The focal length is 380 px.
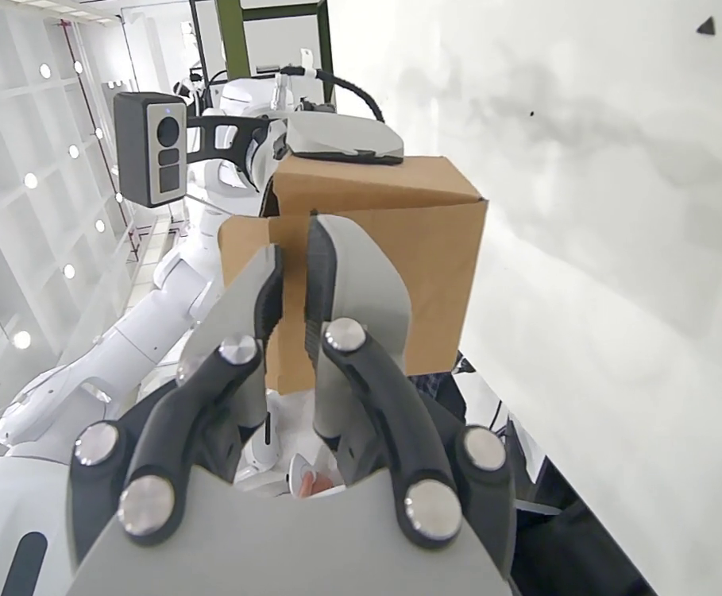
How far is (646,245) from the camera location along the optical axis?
207 millimetres

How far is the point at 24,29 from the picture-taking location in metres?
3.976

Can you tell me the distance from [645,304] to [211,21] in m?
1.666

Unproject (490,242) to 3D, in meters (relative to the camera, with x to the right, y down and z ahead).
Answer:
(0.111, -0.049, 0.339)

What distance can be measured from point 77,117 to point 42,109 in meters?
0.812

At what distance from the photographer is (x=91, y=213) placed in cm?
536.1

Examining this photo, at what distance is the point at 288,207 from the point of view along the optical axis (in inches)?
5.27

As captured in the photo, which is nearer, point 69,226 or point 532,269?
point 532,269

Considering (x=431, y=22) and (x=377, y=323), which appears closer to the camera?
(x=377, y=323)

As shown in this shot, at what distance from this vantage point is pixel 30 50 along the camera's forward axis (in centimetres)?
413.2

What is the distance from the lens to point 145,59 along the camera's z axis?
5.116 meters

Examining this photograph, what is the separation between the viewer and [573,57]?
20.7 cm

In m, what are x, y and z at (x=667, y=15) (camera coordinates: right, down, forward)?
(0.138, -0.123, 0.156)

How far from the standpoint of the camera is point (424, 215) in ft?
0.462

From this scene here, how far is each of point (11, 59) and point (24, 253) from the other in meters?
2.637

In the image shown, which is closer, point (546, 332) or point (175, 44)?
point (546, 332)

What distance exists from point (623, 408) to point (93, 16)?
7.380 meters
